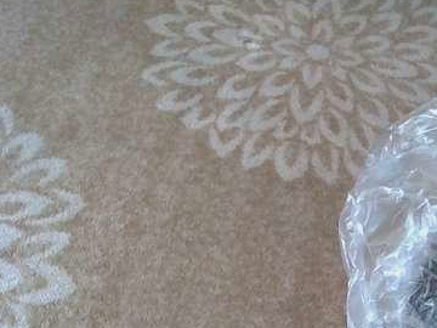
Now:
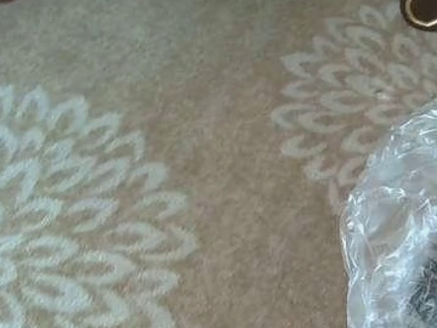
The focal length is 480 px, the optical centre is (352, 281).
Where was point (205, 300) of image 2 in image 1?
[100, 253]
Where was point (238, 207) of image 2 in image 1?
[121, 163]
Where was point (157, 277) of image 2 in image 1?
[46, 239]
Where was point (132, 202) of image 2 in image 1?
[10, 173]
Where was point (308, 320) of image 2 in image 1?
[206, 254]
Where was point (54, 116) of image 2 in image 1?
out of view
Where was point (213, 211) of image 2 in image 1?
[95, 171]
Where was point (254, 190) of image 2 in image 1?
[135, 145]
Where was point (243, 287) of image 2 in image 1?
[136, 235]
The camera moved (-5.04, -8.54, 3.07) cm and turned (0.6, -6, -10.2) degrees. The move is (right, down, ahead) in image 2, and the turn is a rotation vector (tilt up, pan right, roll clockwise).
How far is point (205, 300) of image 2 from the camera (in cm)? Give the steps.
Match in image 1: (100, 253)
Lens distortion: small
With the camera's turn undone = (100, 253) rotated by (-0.6, 6, 10.2) degrees = (169, 221)
Disparity in y = 221 - 300 = -79 px
Pixels from centre = 221 - 281 = -60 px
Depth = (focal length * move down - pixels from centre * move ahead) / disparity = (480 * (-8.54) - (-60) * 3.07) / (-79) = (-4099.2 - (-184.2)) / (-79) = -3915 / (-79) = 49.6 cm
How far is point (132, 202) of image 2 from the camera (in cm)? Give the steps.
Match in image 1: (10, 173)
Lens distortion: too large to triangulate
Depth by eye ~ 52.1 cm
